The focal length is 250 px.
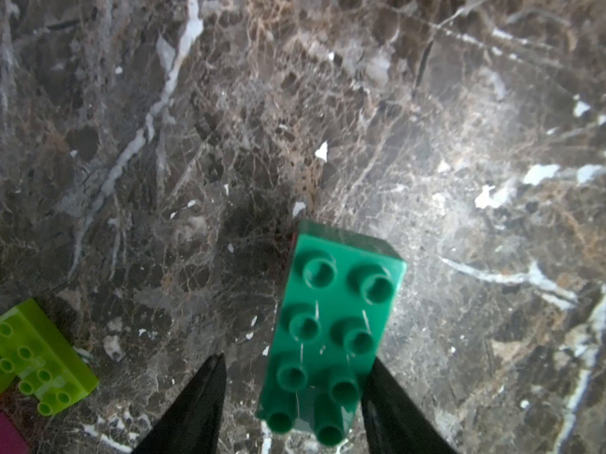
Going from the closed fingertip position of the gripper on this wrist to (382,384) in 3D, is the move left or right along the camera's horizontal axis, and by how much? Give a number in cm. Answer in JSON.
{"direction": "right", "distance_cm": 2.9}

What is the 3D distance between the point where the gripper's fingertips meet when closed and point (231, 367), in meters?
0.073

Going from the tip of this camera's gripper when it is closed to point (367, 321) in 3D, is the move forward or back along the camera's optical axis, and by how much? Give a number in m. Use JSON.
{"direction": "back", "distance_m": 0.020}

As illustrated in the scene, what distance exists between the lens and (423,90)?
115 millimetres

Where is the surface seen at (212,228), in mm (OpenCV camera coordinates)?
(-48, 0, 131)

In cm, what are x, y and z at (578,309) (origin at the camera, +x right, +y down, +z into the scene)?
(14.0, 3.9, 14.0)

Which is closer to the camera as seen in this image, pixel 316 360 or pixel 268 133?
pixel 316 360

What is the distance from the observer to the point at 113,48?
4.36 inches

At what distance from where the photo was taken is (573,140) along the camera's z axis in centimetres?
12.0

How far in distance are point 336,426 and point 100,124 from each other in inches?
6.18

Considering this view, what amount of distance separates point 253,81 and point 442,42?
8.3 cm

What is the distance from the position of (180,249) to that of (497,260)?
16.3 centimetres

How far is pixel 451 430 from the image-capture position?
159mm

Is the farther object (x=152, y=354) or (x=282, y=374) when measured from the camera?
(x=152, y=354)

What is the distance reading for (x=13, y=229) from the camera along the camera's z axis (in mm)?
132

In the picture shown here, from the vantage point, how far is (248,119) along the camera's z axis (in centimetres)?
11.8

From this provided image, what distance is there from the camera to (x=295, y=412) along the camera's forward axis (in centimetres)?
8.4

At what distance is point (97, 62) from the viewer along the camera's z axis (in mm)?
112

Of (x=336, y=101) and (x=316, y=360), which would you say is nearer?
(x=316, y=360)

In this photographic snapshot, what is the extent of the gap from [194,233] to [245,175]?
4.0 centimetres

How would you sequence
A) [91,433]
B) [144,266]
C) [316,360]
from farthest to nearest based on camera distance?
[91,433] → [144,266] → [316,360]

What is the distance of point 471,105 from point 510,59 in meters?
0.022

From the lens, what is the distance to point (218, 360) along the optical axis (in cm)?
8.8

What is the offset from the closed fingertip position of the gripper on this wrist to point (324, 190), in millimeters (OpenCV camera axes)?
(16, -65, 30)

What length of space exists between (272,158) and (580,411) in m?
0.214

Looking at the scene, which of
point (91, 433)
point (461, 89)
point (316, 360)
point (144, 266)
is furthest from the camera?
point (91, 433)

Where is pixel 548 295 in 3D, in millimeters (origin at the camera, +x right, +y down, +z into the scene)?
(124, 32, 138)
